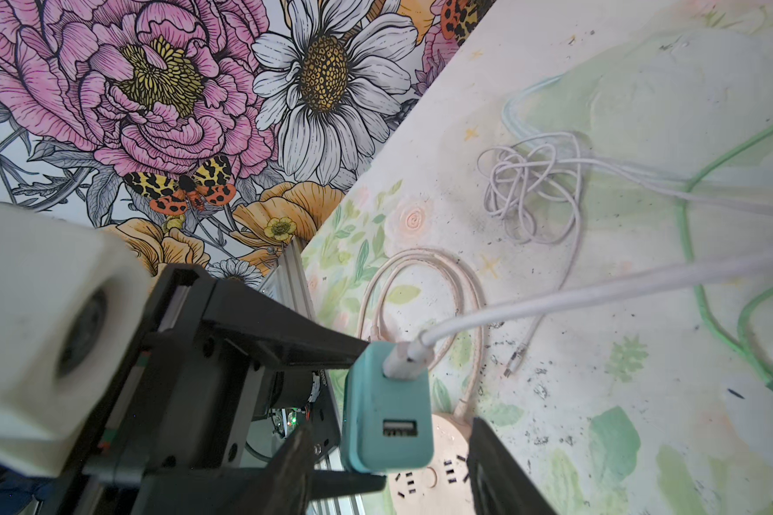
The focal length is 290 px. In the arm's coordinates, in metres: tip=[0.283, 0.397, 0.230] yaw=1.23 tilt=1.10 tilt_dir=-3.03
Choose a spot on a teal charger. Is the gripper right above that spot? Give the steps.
Teal charger: at (388, 431)
Spot straight below the gripper: (403, 435)
Offset right in the picture ≈ -0.003 m
Offset up in the picture ≈ 0.001 m
Picture right, in the arm's axes = (cos(yaw), sin(yaw)) = (cos(1.23), sin(1.23)) = (0.334, 0.942)
Picture up, in the arm's axes = (-sin(yaw), cos(yaw)) = (-0.942, 0.334)
Move = offset right × picture right + offset up × picture up = -0.003 × (0.334, 0.942) + 0.001 × (-0.942, 0.334) = (-0.002, -0.002) m
New position = tip + move = (0.283, 0.397) + (-0.002, -0.002) = (0.281, 0.395) m
Distance to move = √((-0.002)² + (-0.002)²) = 0.003 m
Lined up (within 0.02 m)? 0.003 < 0.02, so yes
